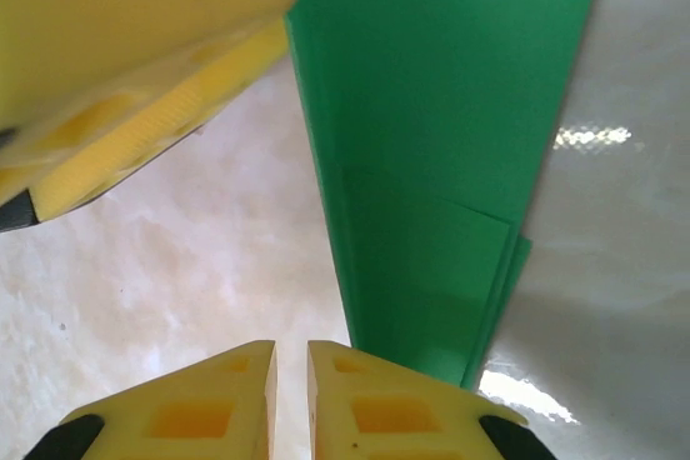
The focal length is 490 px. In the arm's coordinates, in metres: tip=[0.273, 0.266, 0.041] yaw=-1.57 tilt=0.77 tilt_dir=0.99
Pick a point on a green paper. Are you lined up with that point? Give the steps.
Green paper: at (438, 16)
Spot straight below the gripper: (375, 318)
Offset right in the picture ≈ 0.016 m
Offset up in the picture ≈ 0.068 m
Picture right, in the arm's axes = (cos(yaw), sin(yaw)) = (cos(-1.57), sin(-1.57)) = (0.001, -1.000)
Picture up, in the arm's axes = (-sin(yaw), cos(yaw)) = (1.000, 0.001)
Move = offset right * picture right + offset up * picture up = 0.016 * (0.001, -1.000) + 0.068 * (1.000, 0.001) = (0.068, -0.016) m
Goal = tip + move = (0.273, 0.266) + (0.068, -0.016) = (0.341, 0.250) m
Length of the move = sqrt(0.068^2 + (-0.016)^2) = 0.070 m
Lined up (within 0.02 m)? 0.070 >= 0.02, so no
